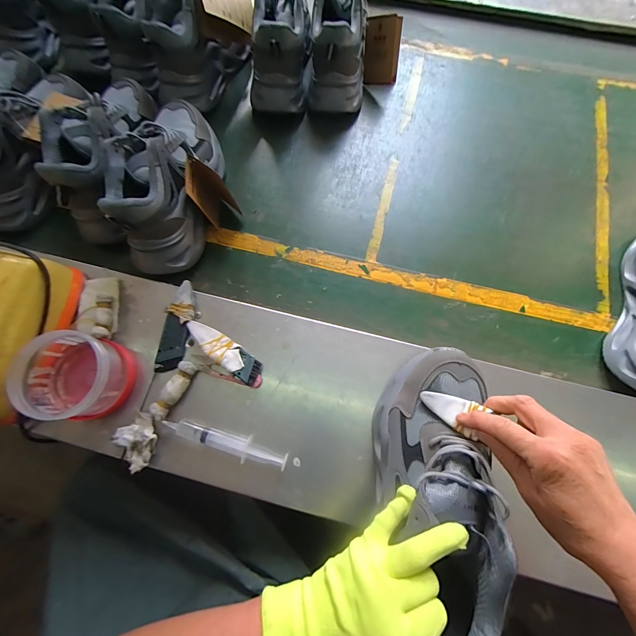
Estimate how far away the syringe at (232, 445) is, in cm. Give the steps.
Edges: (163, 421), (283, 470)
Physical span across the line of sight ≈ 16.5 cm
Apparent span = sqrt((283 - 163)^2 + (470 - 421)^2) = 130 px
Focal length ≈ 310 px
Depth = focal length * physical span / apparent span = 310 * 16.5 / 130 = 39.3 cm
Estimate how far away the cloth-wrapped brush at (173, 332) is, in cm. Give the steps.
Edges: (189, 281), (161, 372)
Physical span across the line of sight ≈ 13.6 cm
Apparent span = sqrt((189 - 161)^2 + (372 - 281)^2) = 95 px
Depth = focal length * physical span / apparent span = 310 * 13.6 / 95 = 44.4 cm
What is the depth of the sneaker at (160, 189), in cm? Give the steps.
Edges: (171, 101), (171, 274)
Physical span across the line of sight ≈ 26.8 cm
Apparent span = 274 - 101 = 173 px
Depth = focal length * physical span / apparent span = 310 * 26.8 / 173 = 48.0 cm
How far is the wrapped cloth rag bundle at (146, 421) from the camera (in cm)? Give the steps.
Edges: (189, 361), (130, 473)
Physical span across the line of sight ≈ 16.3 cm
Apparent span = sqrt((189 - 130)^2 + (473 - 361)^2) = 127 px
Depth = focal length * physical span / apparent span = 310 * 16.3 / 127 = 39.8 cm
